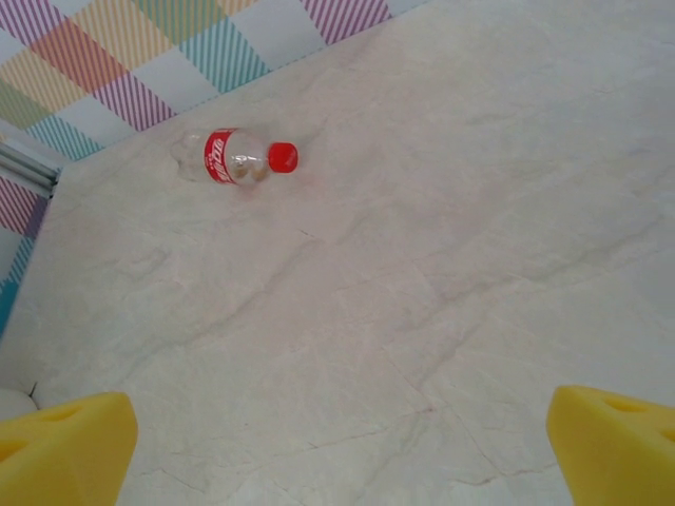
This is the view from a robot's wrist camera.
What is the distance between the camera and the surface at <508, 324> in cm?
28.9
How far off is the surface at <285, 185> from whoever took this picture in cm?
44.8
How far does the camera sit from the surface at <649, 162> in cm?
28.6
Compute the depth of the surface at <556, 118> in camera coordinates. (Unit: cm)
33.2
Depth check: which is nearer the camera, the surface at <328, 211> or the surface at <606, 161>?
surface at <606, 161>
Range to the surface at <461, 312> in cm?
30.7
what's the real distance the surface at <556, 118> to the surface at <461, 312>
(Unit: cm)
17.7
Kindly provide the distance between the surface at <606, 161> and the surface at <285, 185>. (Unit: cm)
29.2
